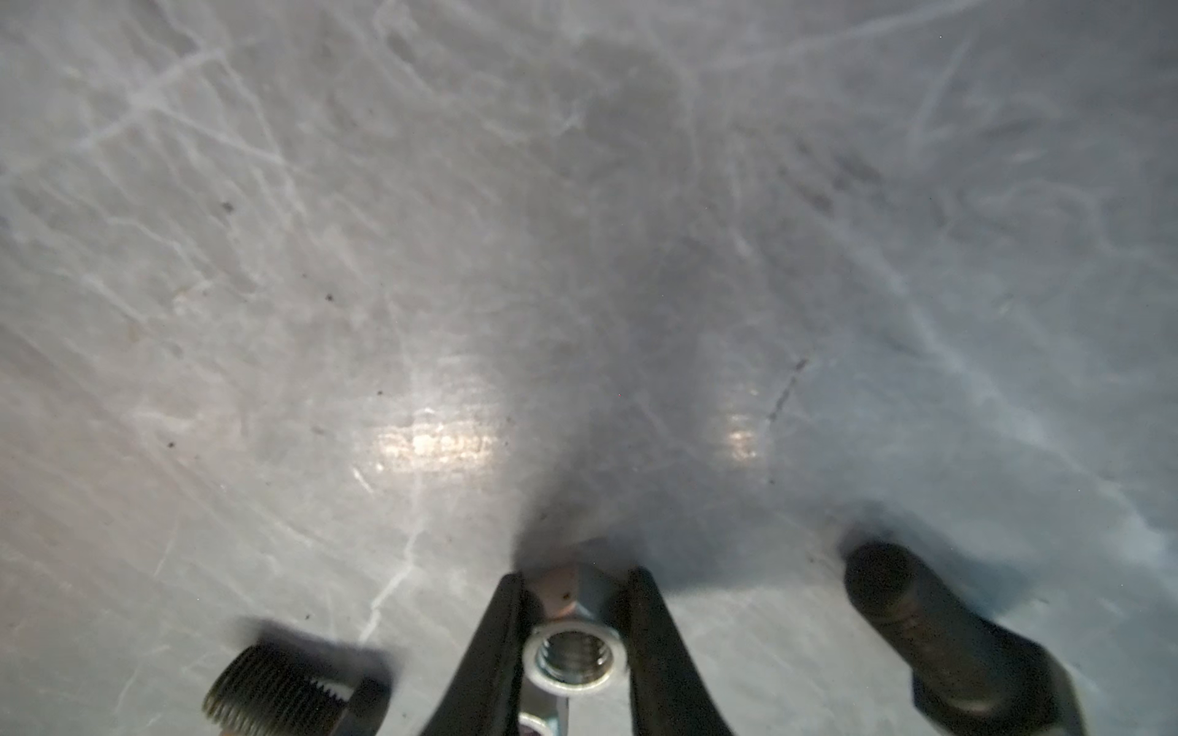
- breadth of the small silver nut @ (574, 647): 0.7 in
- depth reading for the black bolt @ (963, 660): 3.1 in
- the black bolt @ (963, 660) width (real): 0.6 in
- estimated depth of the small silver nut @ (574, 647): 3.6 in
